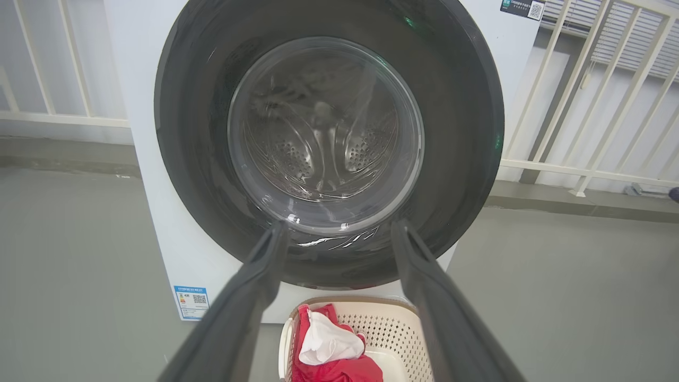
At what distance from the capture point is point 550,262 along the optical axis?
3.457ft

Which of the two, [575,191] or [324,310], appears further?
[575,191]

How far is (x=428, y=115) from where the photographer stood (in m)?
0.392

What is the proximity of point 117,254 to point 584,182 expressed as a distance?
2.360 metres

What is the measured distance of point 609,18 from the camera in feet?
3.629

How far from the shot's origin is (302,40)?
35.1cm

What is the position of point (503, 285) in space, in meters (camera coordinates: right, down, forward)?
(0.565, 0.285, 0.900)

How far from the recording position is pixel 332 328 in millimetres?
523

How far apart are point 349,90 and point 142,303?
75.2cm

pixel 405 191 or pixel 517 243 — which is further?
pixel 517 243

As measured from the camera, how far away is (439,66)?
1.150 ft

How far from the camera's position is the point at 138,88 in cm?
37.0

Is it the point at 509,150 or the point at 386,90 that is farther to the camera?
the point at 509,150

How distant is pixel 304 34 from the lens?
0.343 metres

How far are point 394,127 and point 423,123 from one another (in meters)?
0.048

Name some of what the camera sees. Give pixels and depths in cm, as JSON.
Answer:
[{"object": "white railing", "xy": [583, 105], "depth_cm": 138.5}]

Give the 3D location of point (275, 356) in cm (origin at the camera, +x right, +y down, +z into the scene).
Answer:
(-15.8, 35.0, 58.6)

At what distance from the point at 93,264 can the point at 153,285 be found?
23.3cm
